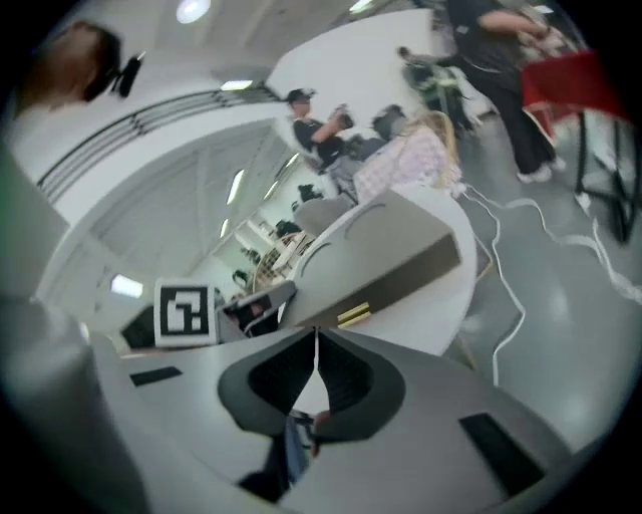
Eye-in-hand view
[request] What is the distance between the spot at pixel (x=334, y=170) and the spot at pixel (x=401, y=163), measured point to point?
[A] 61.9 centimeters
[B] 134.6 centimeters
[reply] A
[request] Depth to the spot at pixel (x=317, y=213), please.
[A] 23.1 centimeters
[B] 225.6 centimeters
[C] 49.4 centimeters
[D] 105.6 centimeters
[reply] D
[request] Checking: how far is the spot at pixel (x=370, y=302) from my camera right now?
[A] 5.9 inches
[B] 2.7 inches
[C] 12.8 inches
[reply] A
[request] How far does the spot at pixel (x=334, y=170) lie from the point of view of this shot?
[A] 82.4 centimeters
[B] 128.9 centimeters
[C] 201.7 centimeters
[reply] B
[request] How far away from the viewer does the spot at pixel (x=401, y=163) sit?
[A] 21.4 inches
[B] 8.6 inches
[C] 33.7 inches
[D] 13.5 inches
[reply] C
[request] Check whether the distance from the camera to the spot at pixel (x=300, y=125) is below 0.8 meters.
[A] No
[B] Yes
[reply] A
